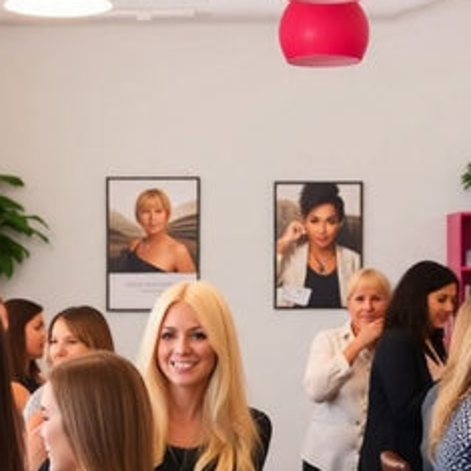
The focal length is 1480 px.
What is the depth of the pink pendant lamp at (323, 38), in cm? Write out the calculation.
Edge pixels: (277, 34), (369, 34)
True size ≈ 29.0 cm
Apparent size = 369 − 277 = 92 px
Distance from the camera = focal length × true size ÷ apparent size = 1480 × 29.0 ÷ 92 = 466.5 cm
